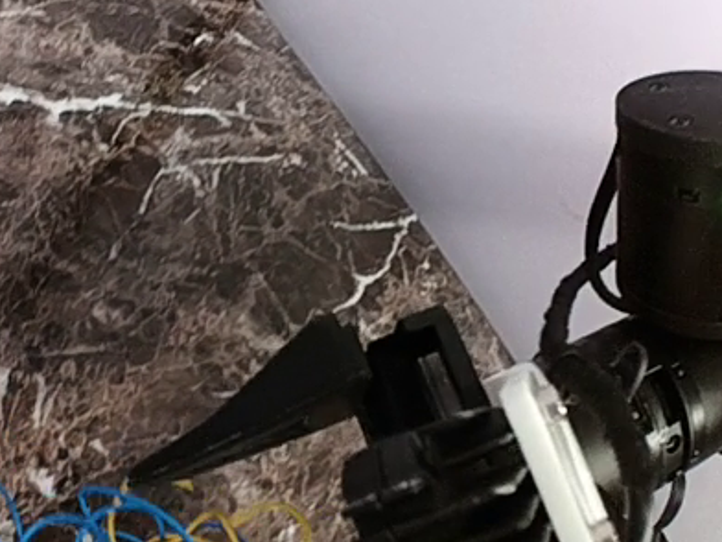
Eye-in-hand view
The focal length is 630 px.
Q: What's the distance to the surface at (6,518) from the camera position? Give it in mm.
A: 198
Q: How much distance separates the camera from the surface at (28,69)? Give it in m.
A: 0.317
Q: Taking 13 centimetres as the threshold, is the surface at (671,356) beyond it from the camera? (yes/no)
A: Yes
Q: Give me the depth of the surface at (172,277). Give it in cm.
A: 32.0
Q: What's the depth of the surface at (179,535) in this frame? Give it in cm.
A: 24.4
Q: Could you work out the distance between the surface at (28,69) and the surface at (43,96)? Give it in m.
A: 0.023
